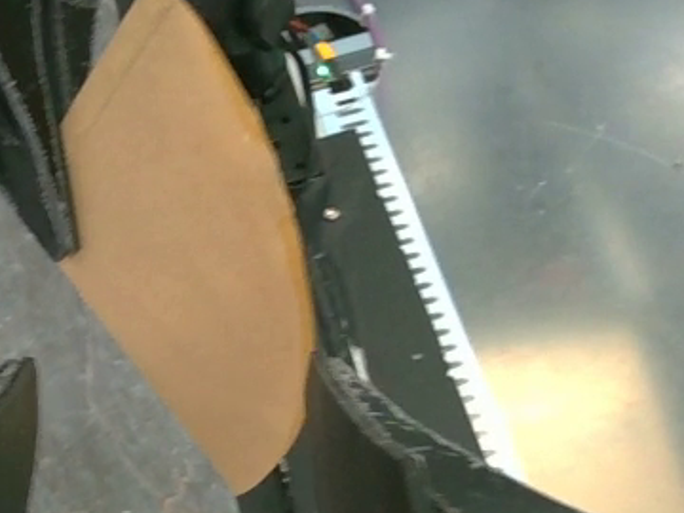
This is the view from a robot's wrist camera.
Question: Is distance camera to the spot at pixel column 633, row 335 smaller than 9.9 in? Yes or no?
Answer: No

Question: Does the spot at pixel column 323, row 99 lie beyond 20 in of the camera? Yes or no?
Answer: Yes

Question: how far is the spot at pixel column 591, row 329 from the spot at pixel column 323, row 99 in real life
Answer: Approx. 9.3 in

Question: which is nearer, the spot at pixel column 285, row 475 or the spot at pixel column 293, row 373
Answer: The spot at pixel column 293, row 373

